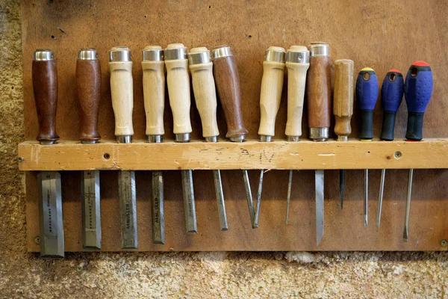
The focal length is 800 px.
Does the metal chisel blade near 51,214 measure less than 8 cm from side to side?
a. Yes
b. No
a
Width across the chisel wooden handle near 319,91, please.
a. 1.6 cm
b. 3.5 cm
b
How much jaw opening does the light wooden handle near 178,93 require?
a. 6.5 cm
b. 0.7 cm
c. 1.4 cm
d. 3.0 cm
d
